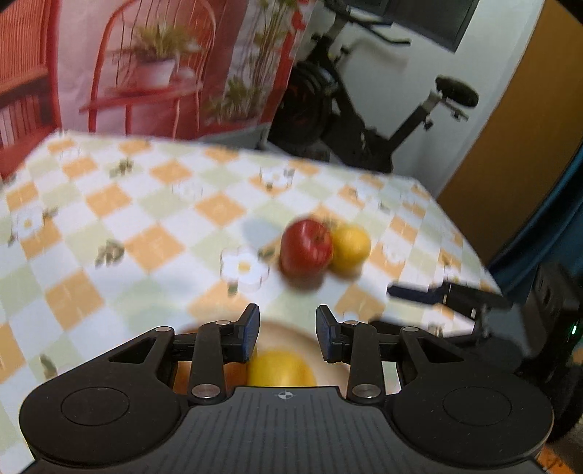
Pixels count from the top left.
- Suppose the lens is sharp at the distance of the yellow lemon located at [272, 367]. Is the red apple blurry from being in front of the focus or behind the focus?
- behind the focus
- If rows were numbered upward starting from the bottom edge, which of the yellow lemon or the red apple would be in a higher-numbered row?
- the red apple
